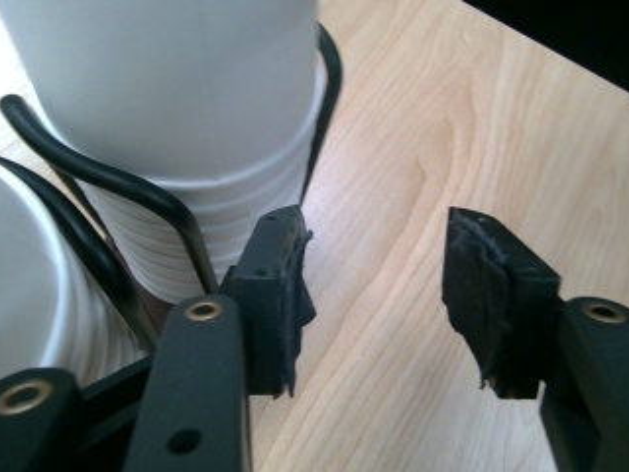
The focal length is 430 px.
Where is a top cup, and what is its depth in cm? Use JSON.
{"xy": [173, 79], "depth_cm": 9.2}
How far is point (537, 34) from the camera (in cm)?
44.0
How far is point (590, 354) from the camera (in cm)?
6.2
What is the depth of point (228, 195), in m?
0.13
